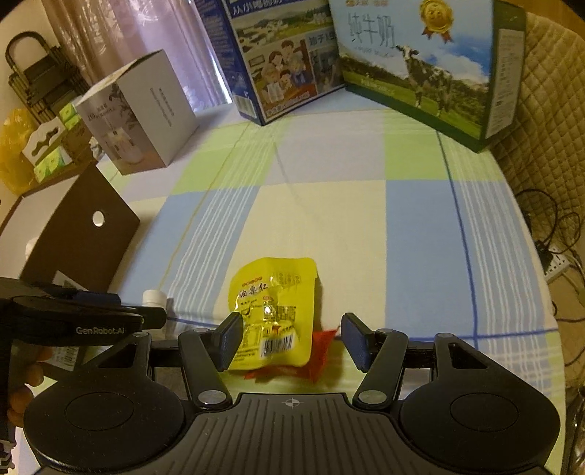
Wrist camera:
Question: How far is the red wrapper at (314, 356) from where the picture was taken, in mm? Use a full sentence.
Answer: In camera coordinates, the red wrapper at (314, 356) has a depth of 159 millimetres.

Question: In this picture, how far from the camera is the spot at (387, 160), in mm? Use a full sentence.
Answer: From where the picture was taken, the spot at (387, 160) is about 280 millimetres away.

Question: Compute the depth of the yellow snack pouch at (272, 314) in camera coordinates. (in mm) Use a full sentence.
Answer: The yellow snack pouch at (272, 314) lies at roughly 189 millimetres from the camera.

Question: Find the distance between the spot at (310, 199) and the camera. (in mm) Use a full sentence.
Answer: The range from the camera to the spot at (310, 199) is 270 millimetres.

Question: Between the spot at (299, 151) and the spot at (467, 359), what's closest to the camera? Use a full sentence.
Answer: Checking the spot at (299, 151) against the spot at (467, 359), the one with less depth is the spot at (467, 359).

